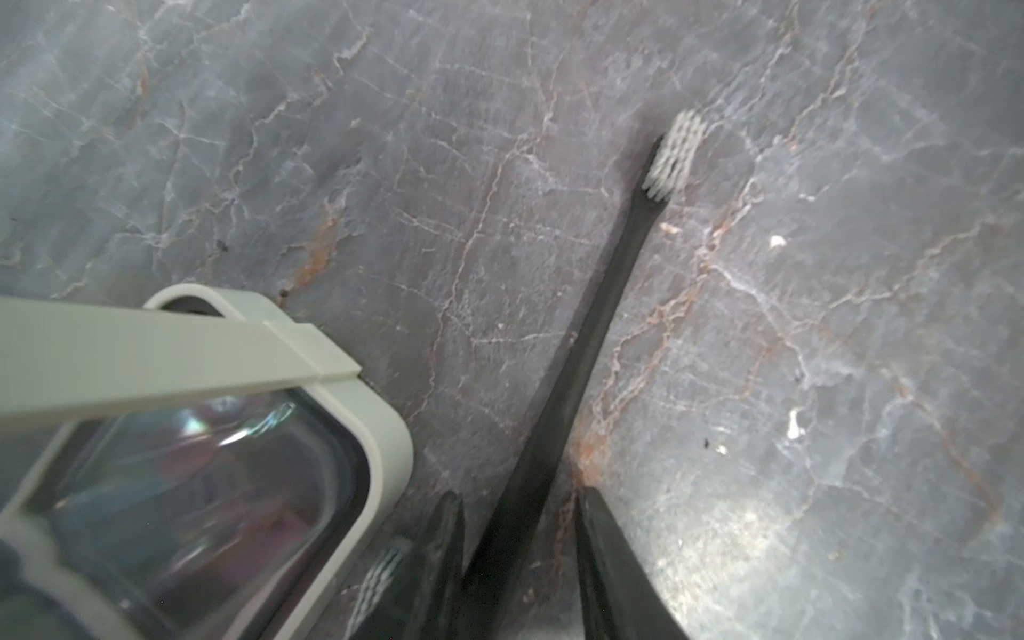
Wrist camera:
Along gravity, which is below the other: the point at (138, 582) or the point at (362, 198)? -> point at (362, 198)
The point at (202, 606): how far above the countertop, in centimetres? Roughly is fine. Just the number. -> 2
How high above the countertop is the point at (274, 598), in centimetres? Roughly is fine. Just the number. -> 2
